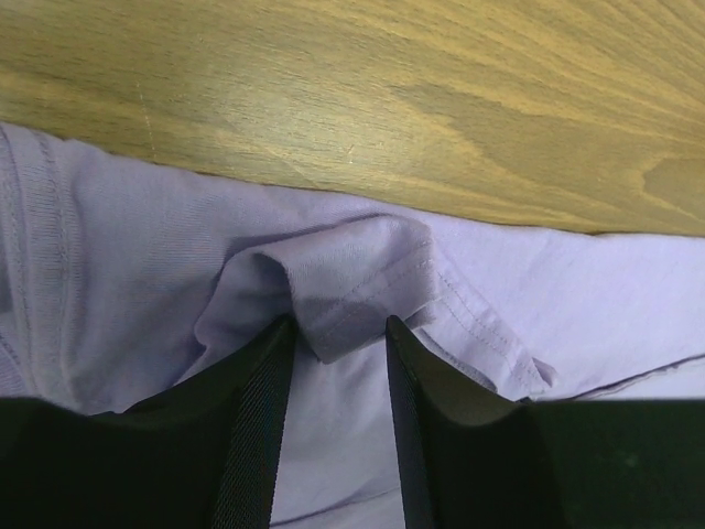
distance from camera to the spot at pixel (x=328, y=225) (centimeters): 14.2
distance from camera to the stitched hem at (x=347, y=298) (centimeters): 14.5
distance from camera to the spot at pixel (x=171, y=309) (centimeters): 12.1
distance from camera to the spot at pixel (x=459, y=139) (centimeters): 16.9
